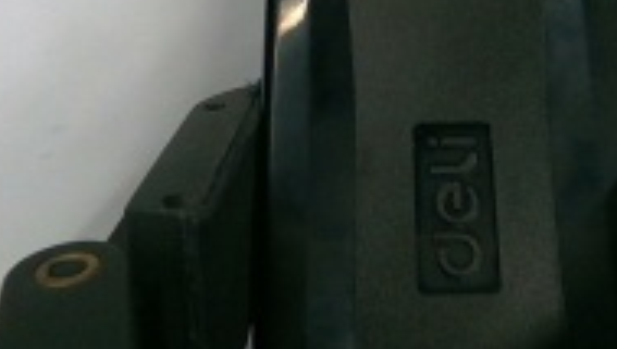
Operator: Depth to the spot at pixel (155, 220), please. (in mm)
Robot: 67 millimeters
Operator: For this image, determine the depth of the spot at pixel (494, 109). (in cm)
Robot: 7.8 centimeters
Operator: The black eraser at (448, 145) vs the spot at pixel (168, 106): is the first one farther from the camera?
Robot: nope
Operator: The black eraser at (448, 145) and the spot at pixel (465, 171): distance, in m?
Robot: 0.003 meters
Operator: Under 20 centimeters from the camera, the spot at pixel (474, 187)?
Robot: yep
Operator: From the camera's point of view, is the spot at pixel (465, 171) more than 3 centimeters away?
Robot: yep
